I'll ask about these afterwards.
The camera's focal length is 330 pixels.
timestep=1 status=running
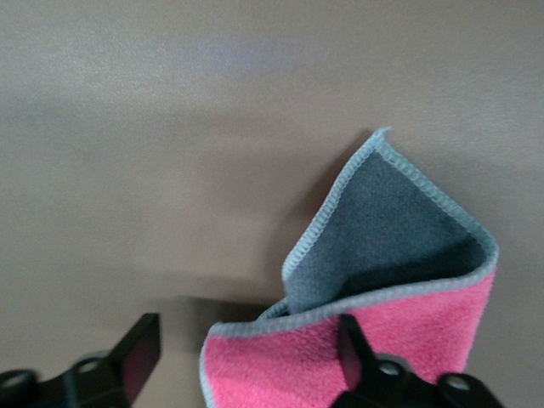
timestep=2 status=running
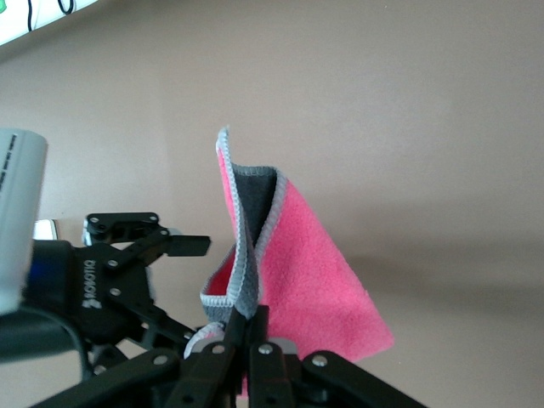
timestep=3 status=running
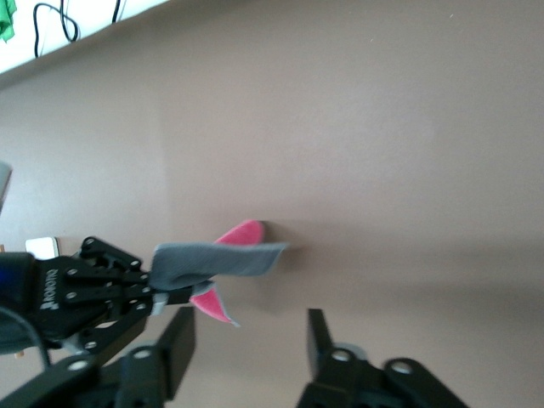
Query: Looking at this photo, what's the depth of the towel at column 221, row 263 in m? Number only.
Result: 0.300
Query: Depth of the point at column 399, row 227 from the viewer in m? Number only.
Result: 0.449
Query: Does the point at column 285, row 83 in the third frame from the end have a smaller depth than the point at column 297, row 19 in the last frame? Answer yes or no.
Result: yes
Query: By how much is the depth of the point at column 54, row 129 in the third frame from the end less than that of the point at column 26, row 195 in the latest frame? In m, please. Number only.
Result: 0.665
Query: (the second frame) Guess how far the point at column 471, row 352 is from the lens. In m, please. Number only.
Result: 0.420
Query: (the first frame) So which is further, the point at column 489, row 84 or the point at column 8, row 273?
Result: point at column 8, row 273
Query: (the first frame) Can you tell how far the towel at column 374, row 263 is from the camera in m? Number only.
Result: 0.163
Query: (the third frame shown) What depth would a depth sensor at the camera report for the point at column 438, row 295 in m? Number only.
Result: 0.434
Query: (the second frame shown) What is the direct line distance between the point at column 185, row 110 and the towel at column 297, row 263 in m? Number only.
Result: 0.473
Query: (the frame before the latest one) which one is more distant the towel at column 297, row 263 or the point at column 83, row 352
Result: point at column 83, row 352
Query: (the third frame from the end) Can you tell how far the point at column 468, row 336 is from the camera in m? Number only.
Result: 0.154
